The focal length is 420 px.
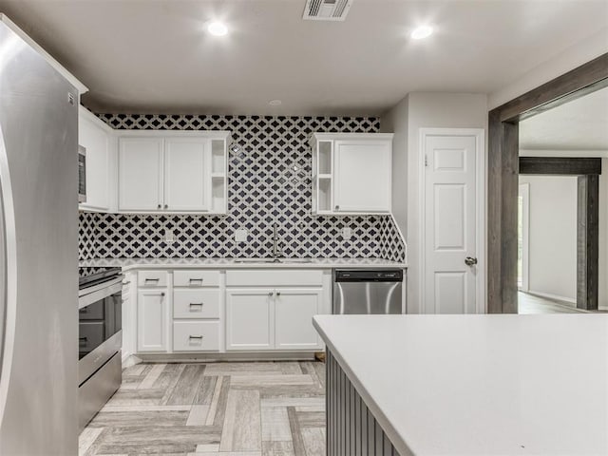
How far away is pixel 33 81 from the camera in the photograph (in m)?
1.34

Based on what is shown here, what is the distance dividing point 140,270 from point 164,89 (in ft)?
5.06

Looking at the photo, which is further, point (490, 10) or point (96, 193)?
point (96, 193)

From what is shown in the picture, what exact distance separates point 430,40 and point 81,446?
3.08 m

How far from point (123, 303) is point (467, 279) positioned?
114 inches

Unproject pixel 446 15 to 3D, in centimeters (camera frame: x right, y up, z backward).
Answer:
(79, 117, -231)

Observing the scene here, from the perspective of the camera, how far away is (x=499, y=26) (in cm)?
243

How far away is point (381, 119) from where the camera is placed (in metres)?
4.39

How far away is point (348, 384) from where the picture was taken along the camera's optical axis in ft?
3.85

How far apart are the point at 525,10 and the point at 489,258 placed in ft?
6.60

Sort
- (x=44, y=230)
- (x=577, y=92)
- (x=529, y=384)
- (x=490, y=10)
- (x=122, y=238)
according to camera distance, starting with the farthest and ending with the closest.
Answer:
(x=122, y=238) → (x=577, y=92) → (x=490, y=10) → (x=44, y=230) → (x=529, y=384)

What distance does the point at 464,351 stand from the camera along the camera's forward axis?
3.29 feet

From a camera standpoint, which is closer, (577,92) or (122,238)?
(577,92)

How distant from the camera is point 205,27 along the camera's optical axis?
7.98ft

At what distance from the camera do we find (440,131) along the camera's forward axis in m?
3.60

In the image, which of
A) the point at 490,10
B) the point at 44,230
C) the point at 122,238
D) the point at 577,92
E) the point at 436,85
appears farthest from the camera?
the point at 122,238

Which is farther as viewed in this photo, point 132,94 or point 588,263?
point 588,263

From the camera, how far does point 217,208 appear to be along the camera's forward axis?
4.12 m

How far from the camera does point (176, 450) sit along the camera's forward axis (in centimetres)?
220

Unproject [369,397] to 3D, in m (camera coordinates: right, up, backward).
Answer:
(0.11, -0.30, -0.74)

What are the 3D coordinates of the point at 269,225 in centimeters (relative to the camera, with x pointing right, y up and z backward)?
(-36, 2, -436)

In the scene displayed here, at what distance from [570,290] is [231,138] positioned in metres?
6.30

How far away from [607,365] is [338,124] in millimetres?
3754
